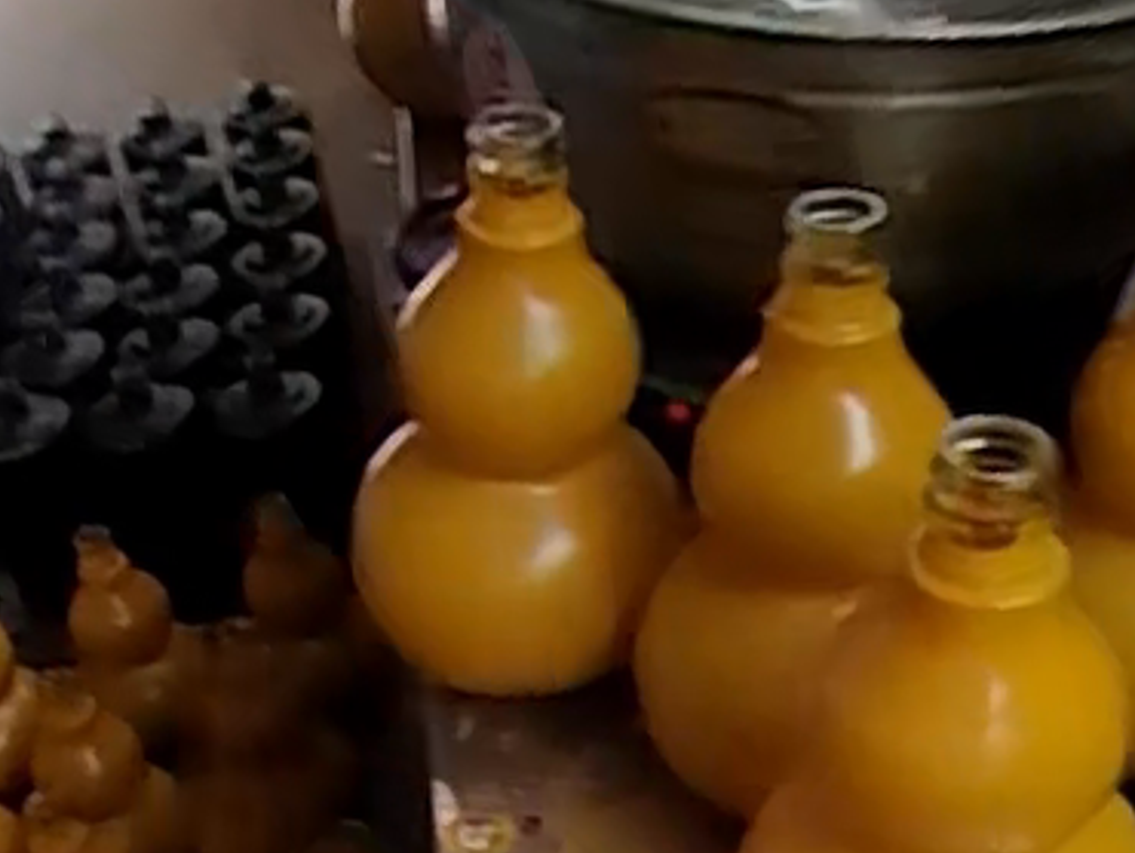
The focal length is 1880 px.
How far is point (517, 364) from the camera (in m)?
0.514
